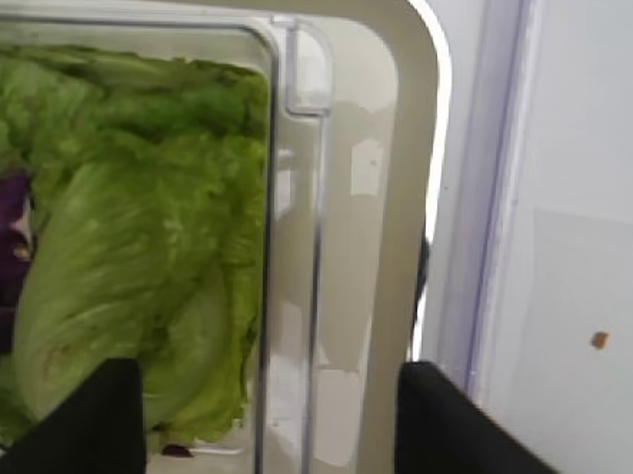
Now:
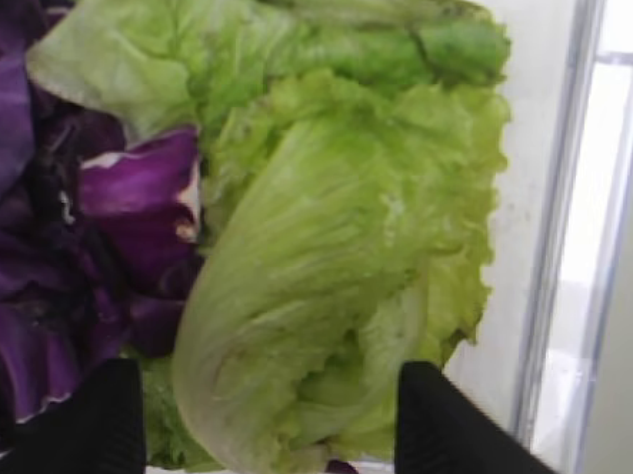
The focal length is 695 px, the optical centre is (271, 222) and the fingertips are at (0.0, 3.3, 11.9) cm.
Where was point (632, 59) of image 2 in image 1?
[318, 112]
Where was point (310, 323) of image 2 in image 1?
[118, 322]
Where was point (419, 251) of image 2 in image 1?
[202, 264]
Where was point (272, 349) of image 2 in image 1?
[90, 345]
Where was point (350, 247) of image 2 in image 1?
[139, 260]
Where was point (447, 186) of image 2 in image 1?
[214, 211]
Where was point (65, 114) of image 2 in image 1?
out of view
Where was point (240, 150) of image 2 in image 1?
[43, 186]
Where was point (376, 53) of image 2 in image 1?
[155, 111]
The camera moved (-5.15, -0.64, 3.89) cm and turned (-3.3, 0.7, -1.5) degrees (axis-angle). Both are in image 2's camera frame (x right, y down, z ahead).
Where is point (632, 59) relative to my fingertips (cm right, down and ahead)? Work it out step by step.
Same point in image 1: (318, 112)
Lens distortion: small
With the camera's turn undone = (318, 112) rotated by (3.3, -0.7, 1.5) degrees = (313, 72)
Shift in x = 313 − 632 = -319 px
Pixels from centre = 313 − 271 = 42 px
Depth = (focal length × move right − pixels from centre × move ahead) / shift = (695 × (-5.15) − 42 × 3.89) / (-319) = (-3579.25 − 163.38) / (-319) = -3742.63 / (-319) = 11.7 cm
Right of the camera = (x − centre x) × depth / focal length = (632 − 271) × 11.7 / 695 = 6.1 cm
Down from the camera = (y − centre y) × depth / focal length = (59 − 222) × 11.7 / 695 = -2.7 cm
Offset = (right, down, depth) − fingertips = (6.1, -2.7, 11.7) − (0.0, 3.3, 11.9) = (6.1, -6.0, -0.2) cm
Between the fingers? no
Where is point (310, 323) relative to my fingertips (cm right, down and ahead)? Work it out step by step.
Same point in image 1: (118, 322)
Lens distortion: small
With the camera's turn undone = (118, 322) rotated by (3.3, -0.7, 1.5) degrees = (108, 278)
Shift in x = 108 − 310 = -202 px
Pixels from centre = 108 − 271 = -163 px
Depth = (focal length × move right − pixels from centre × move ahead) / shift = (695 × (-5.15) − (-163) × 3.89) / (-202) = (-3579.25 − (-634.07)) / (-202) = -2945.18 / (-202) = 14.6 cm
Right of the camera = (x − centre x) × depth / focal length = (310 − 271) × 14.6 / 695 = 0.8 cm
Down from the camera = (y − centre y) × depth / focal length = (323 − 222) × 14.6 / 695 = 2.1 cm
Offset = (right, down, depth) − fingertips = (0.8, 2.1, 14.6) − (0.0, 3.3, 11.9) = (0.8, -1.2, 2.7) cm
Between the fingers? no
